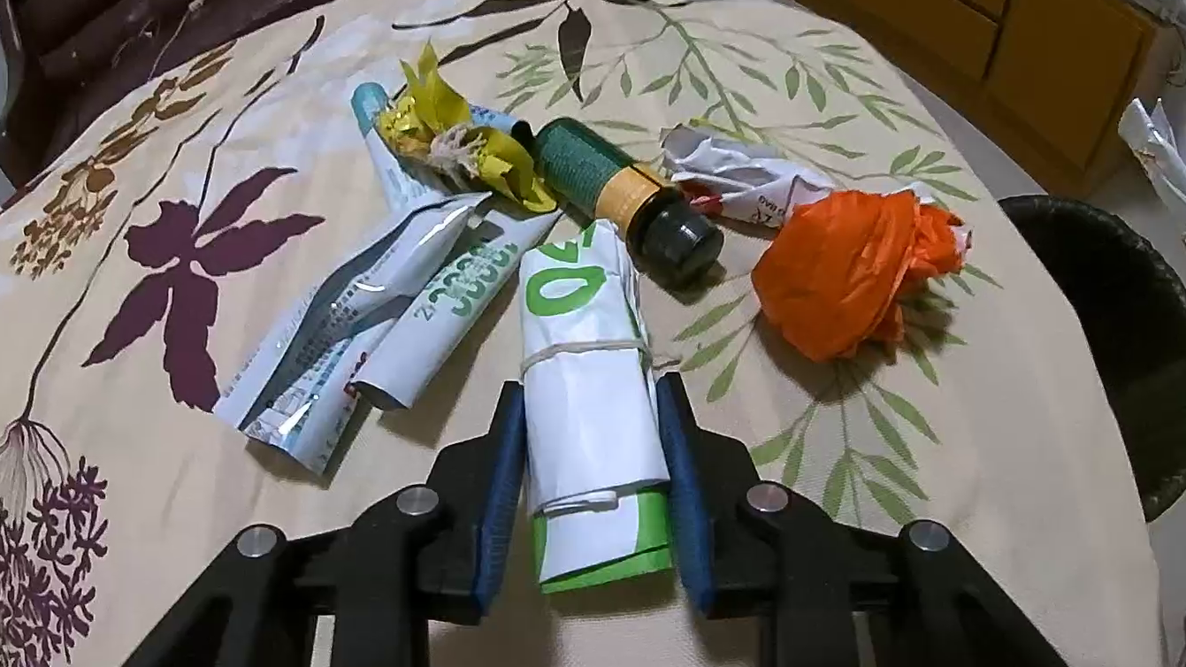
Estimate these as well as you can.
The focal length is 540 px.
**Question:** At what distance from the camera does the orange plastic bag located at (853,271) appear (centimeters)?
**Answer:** It's about 11.3 cm away.

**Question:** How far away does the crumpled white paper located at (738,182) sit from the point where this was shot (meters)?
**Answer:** The depth is 0.161 m.

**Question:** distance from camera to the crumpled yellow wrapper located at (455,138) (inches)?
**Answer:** Somewhere near 6.9 in.

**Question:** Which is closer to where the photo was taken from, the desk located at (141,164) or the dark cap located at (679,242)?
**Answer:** the dark cap

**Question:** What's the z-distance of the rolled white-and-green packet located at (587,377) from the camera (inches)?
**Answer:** Estimated at 4.3 in.

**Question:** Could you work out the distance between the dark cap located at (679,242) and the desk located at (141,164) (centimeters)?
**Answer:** They're about 32.9 cm apart.

